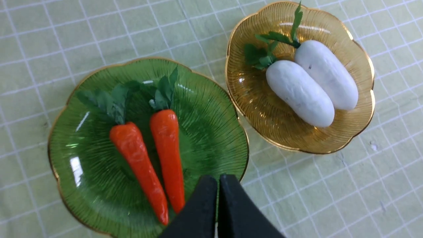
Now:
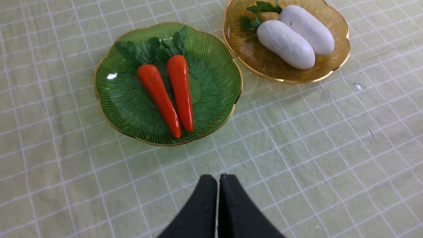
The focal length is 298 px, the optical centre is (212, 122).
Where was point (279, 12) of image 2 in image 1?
[295, 47]
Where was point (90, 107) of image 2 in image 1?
[44, 177]
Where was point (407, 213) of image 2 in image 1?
out of view
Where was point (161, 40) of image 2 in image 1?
[142, 84]
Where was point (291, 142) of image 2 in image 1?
[300, 222]
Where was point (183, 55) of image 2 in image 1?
[172, 106]
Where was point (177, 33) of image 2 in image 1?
[165, 77]
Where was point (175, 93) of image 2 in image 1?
[161, 164]
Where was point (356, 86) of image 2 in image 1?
[372, 146]
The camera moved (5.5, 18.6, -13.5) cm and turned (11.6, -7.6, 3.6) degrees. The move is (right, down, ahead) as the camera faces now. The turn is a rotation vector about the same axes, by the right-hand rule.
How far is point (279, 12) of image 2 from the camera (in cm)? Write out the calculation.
Match in image 1: (295, 47)
Lens distortion: small
Corrected for the turn = (295, 47) rotated by (-11.6, 7.6, -3.6) degrees = (333, 101)
Disparity in y = 101 - 12 = 89 px
Pixels from centre = 101 - 122 = -21 px
Depth = (focal length * move down - pixels from centre * move ahead) / disparity = (298 * 18.6 - (-21) * (-13.5)) / 89 = (5542.8 - 283.5) / 89 = 5259.3 / 89 = 59.1 cm
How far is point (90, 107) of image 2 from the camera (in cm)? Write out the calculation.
Match in image 1: (44, 177)
Lens distortion: small
Corrected for the turn = (44, 177) rotated by (-11.6, 7.6, -3.6) degrees = (90, 246)
Disparity in y = 246 - 107 = 139 px
Pixels from centre = 246 - 122 = 124 px
Depth = (focal length * move down - pixels from centre * move ahead) / disparity = (298 * 18.6 - 124 * (-13.5)) / 139 = (5542.8 - (-1674)) / 139 = 7216.8 / 139 = 51.9 cm
